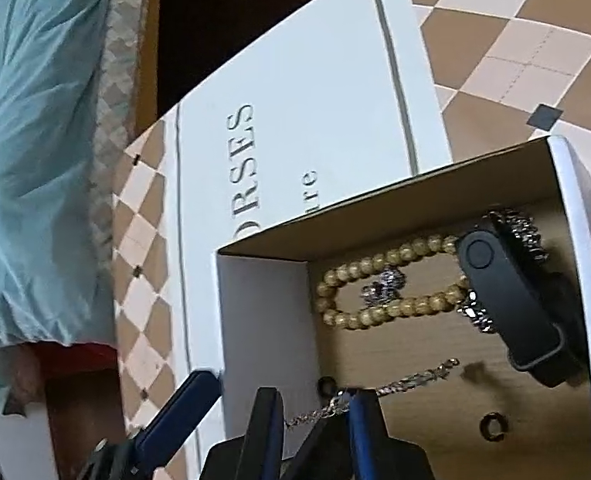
Between the surface at (559, 41) and the surface at (359, 7), the nearer to the camera turns out to be the surface at (559, 41).
The straight-line distance between the surface at (162, 429) and the surface at (419, 400) is 13.0 centimetres.
The estimated depth of the surface at (301, 236) from the camera is 23.3 centimetres.
The distance between the camera and the surface at (437, 325) comes out to 23.0 centimetres.
Between the surface at (162, 429) and the surface at (92, 229), the one lying at greater depth is the surface at (92, 229).
